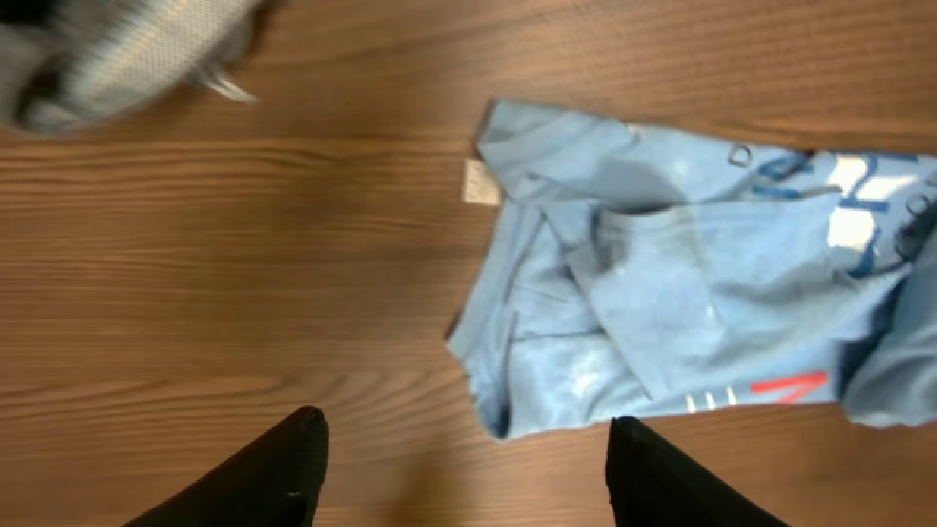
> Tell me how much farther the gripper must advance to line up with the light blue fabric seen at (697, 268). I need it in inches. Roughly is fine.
7 inches.
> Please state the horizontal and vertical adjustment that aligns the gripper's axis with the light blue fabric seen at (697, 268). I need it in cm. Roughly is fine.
Right 13 centimeters, then down 5 centimeters.
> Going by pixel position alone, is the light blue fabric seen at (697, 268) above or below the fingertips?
Above.
